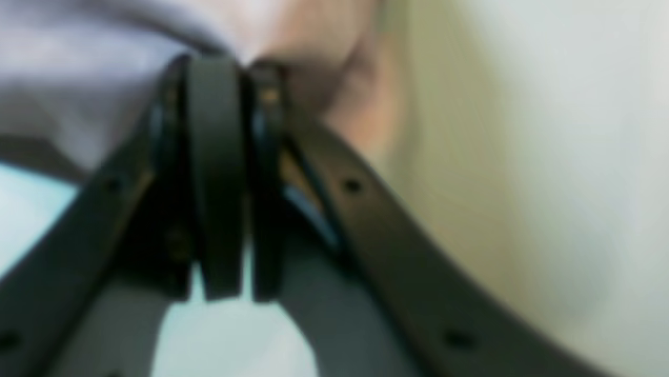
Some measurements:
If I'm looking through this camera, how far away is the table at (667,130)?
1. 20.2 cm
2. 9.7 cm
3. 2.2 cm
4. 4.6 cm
1. 20.2 cm
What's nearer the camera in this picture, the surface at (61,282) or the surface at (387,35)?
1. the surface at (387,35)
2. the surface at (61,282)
2. the surface at (61,282)
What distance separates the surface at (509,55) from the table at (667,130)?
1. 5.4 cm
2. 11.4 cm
1. 5.4 cm
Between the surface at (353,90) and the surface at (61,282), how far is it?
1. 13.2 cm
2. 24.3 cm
1. 13.2 cm
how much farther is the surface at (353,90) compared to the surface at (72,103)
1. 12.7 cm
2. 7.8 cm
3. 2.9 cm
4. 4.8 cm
3. 2.9 cm
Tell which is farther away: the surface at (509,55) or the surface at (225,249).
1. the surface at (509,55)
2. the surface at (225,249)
1. the surface at (509,55)
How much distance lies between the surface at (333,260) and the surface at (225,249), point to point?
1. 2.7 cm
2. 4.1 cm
1. 2.7 cm
